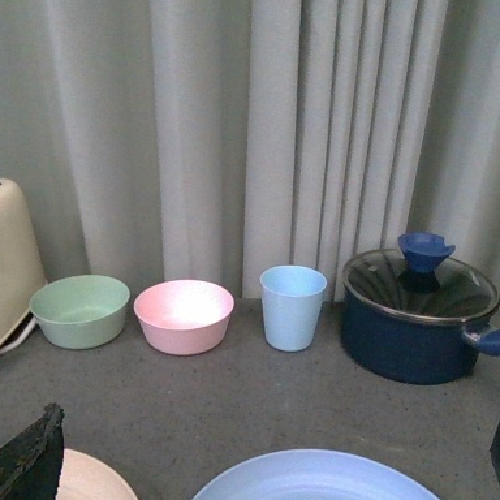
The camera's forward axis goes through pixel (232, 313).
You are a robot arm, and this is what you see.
Could you estimate the x, y, z coordinates of the saucepan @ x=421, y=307 relative to the camera? I'd like them in centimeters, and the axes are x right, y up, z forward. -> (19.3, 0.6, 52.9)
